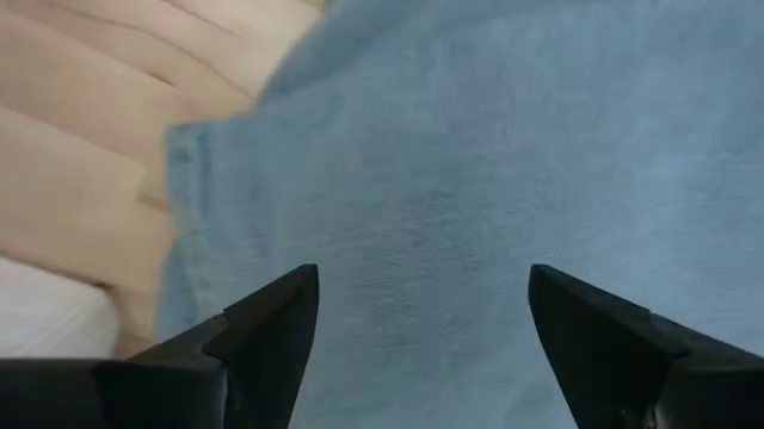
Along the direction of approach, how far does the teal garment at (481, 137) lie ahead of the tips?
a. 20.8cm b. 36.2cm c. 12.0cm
c
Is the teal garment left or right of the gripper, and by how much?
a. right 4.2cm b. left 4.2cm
a
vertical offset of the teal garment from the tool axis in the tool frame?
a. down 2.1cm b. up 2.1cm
b
